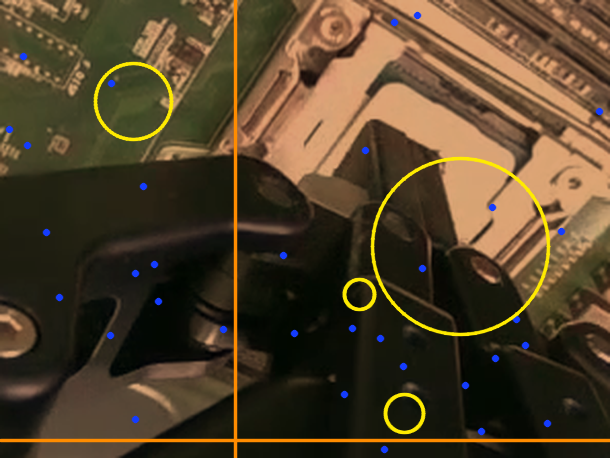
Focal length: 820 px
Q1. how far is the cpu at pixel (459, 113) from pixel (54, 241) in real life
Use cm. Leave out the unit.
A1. 12.2

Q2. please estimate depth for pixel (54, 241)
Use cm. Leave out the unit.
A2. 8.4

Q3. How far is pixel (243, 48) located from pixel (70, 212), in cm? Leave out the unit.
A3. 10.4

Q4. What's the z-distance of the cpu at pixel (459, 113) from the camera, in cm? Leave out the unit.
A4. 18.6

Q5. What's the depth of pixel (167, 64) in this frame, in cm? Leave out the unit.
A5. 18.7

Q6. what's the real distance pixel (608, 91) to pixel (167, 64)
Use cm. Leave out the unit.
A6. 10.3

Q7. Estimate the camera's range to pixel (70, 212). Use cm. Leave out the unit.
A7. 8.9

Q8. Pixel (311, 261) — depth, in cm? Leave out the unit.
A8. 11.4

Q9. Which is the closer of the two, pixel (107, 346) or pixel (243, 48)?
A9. pixel (107, 346)

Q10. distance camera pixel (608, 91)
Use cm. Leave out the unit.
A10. 18.7

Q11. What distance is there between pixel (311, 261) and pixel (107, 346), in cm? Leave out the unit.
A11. 3.1

